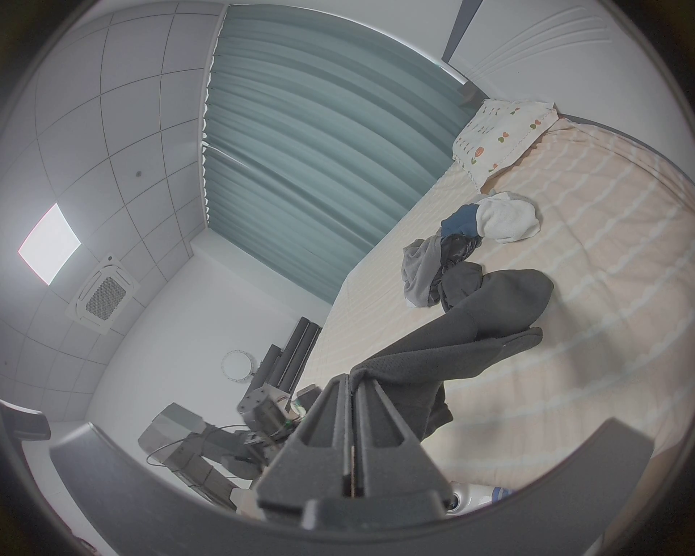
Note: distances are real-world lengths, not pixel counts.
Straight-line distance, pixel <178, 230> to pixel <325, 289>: 8.4 ft.
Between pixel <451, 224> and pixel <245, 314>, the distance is 10.8 ft.
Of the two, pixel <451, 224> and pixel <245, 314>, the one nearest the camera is pixel <451, 224>.
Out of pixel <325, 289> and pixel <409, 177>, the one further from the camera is pixel <325, 289>.
